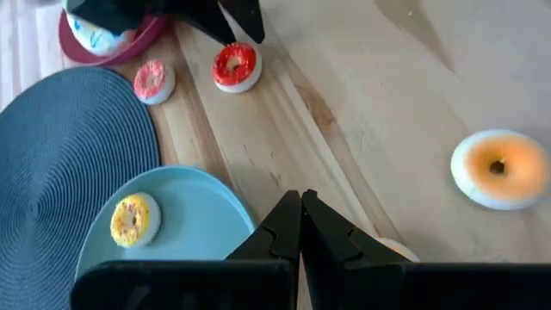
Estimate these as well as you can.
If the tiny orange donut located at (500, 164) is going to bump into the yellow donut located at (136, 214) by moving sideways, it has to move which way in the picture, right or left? left
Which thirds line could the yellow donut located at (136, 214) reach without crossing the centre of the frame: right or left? left
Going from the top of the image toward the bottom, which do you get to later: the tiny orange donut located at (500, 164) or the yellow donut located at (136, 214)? the yellow donut
